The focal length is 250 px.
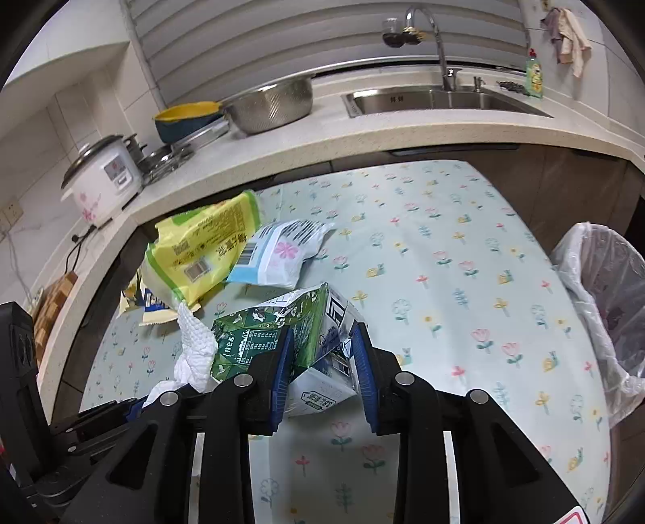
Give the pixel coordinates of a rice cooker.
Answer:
(105,177)

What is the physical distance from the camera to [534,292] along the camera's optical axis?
17.9cm

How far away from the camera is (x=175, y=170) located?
1.963 ft

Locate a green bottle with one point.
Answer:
(534, 77)

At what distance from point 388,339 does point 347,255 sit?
4.46 inches

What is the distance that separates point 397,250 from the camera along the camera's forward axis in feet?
0.872

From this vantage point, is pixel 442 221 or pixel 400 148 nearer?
pixel 442 221

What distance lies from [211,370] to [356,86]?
0.974m

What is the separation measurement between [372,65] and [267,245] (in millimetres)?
931

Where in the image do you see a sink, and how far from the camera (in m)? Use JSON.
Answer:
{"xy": [440, 99], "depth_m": 0.664}

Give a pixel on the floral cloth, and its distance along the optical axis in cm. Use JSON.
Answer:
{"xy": [444, 250], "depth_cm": 24.8}

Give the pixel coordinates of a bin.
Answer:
(601,306)

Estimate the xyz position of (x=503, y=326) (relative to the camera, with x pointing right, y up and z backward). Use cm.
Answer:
(15.6, -4.8, -17.3)

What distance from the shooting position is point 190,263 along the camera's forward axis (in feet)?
0.889

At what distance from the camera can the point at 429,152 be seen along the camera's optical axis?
0.392 metres

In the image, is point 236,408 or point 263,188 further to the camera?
point 263,188

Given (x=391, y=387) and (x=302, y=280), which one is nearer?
(x=391, y=387)

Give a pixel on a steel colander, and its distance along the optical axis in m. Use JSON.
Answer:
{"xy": [270, 105], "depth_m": 0.493}

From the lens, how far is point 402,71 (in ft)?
2.250

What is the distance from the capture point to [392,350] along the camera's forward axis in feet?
0.635

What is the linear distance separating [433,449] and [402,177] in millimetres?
389

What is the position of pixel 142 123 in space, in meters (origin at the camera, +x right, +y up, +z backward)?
(-0.842, 0.684, -0.770)

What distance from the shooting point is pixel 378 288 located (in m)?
0.240
